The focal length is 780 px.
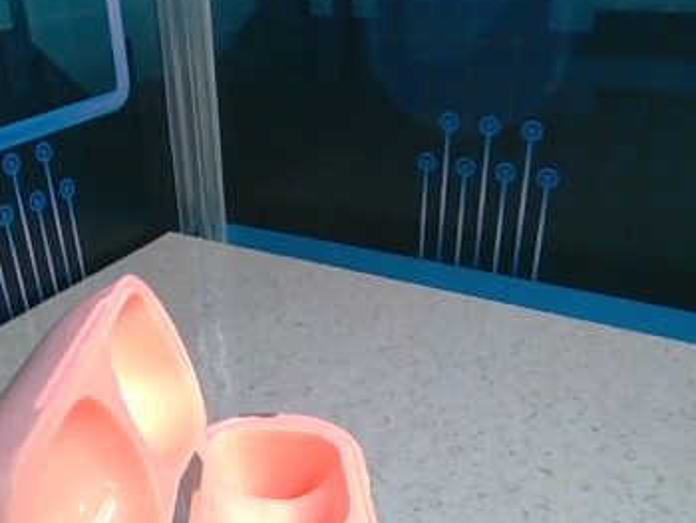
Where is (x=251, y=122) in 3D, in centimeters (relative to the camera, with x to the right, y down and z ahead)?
(-10.1, -14.2, 80.7)

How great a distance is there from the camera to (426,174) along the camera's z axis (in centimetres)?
73.9

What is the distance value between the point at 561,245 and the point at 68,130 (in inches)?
17.69

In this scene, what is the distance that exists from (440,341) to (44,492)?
57.0 cm

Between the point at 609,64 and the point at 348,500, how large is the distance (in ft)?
2.02

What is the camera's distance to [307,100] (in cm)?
76.7

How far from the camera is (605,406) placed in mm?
534

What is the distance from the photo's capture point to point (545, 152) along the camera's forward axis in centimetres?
68.3

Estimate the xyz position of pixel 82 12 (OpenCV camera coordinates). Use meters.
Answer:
(-0.234, -0.218, 0.680)

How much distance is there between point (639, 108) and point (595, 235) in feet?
0.36

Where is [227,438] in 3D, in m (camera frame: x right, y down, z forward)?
(-0.015, 0.022, 0.093)

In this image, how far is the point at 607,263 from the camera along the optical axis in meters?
0.69

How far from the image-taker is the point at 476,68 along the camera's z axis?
68.4 centimetres

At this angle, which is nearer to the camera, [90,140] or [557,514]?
[557,514]

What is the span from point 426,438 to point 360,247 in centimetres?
33.1

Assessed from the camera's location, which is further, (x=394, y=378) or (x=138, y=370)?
(x=394, y=378)

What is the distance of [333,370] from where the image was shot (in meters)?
0.57

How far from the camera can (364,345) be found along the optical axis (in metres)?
0.61

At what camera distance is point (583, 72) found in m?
0.65

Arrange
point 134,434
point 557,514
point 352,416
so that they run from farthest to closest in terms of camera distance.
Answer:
point 352,416, point 557,514, point 134,434

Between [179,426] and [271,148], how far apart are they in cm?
73.4

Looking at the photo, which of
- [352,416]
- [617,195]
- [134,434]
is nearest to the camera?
[134,434]

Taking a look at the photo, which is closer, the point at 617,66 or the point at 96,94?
the point at 617,66
